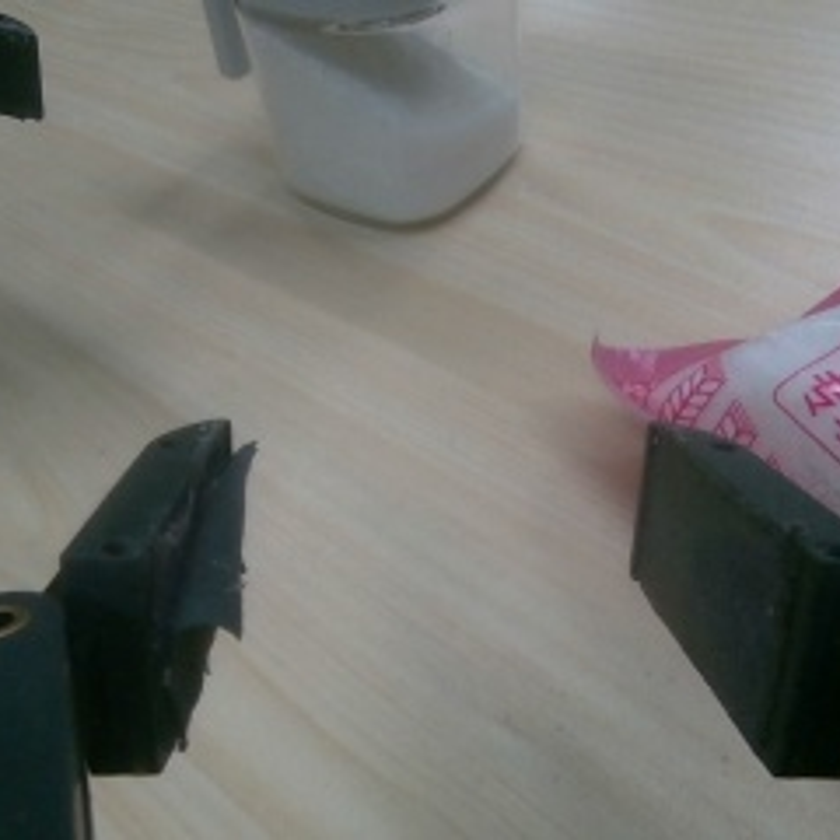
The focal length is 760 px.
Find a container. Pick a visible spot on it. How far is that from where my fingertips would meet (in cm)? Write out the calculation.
Where the fingertips would meet: at (426, 464), depth ≈ 11.2 cm
Container: at (390, 85), depth ≈ 21.3 cm
Forward = object depth - fingertip depth = 21.3 - 11.2 = 10.1 cm
Right of the fingertips ≈ -0.2 cm
Down from the fingertips ≈ -10.0 cm
Distance = √(forward² + right² + down²) = √(10.1² + (-0.2)² + (-10.0)²) = 14.2 cm
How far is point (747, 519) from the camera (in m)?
0.072
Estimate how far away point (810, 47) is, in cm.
28.1
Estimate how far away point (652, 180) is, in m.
0.245
